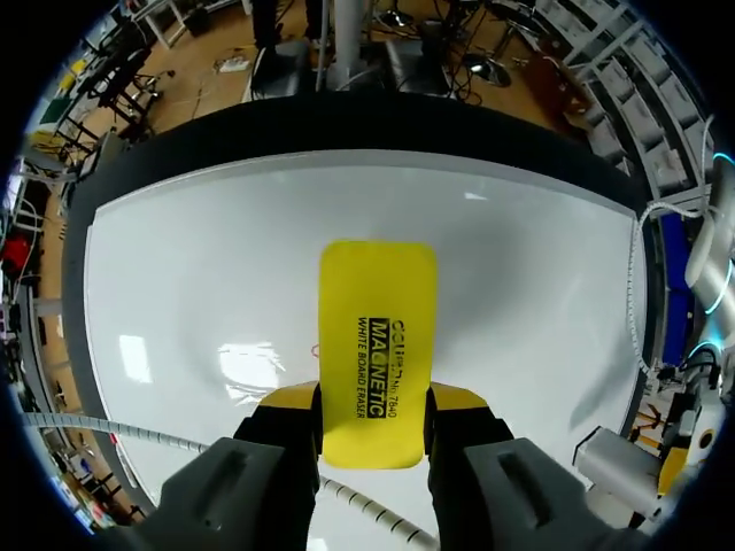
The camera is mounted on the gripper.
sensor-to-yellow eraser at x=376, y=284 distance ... 4 inches
